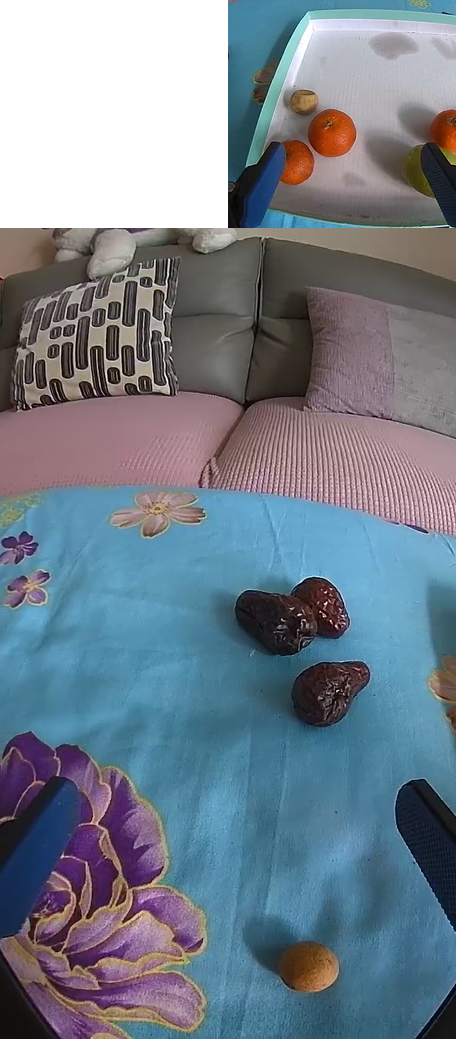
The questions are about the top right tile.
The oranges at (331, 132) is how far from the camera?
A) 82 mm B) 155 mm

B

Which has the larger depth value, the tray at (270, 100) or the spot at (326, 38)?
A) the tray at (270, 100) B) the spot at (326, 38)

B

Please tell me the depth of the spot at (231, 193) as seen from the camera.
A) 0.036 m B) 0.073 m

B

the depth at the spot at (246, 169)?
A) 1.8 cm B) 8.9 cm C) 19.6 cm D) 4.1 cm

B

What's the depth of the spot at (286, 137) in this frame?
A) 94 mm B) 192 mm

B

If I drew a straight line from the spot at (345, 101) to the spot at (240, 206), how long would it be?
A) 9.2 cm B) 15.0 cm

B

